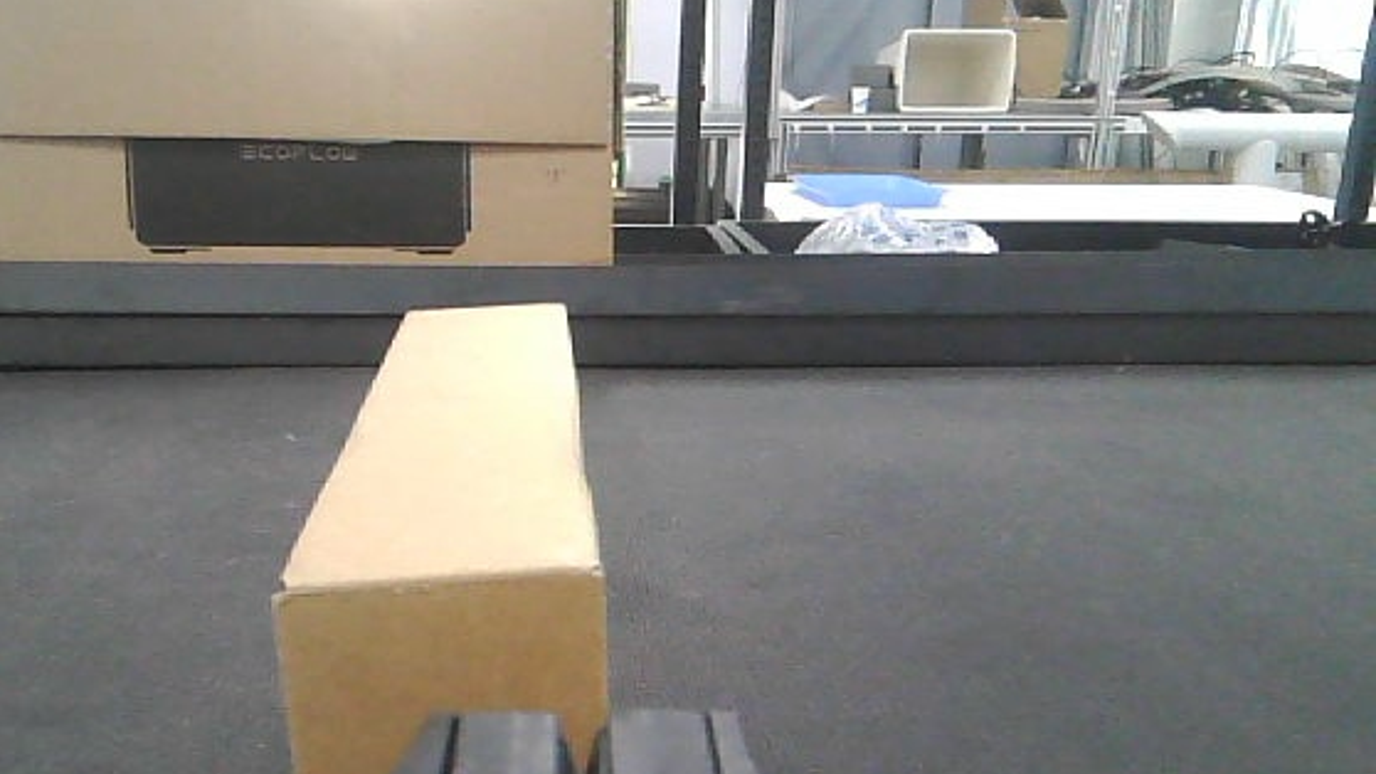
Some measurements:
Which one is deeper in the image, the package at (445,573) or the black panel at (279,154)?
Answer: The black panel
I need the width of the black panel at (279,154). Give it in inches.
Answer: 3.0 in
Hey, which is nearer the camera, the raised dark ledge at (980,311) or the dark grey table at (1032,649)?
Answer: The dark grey table
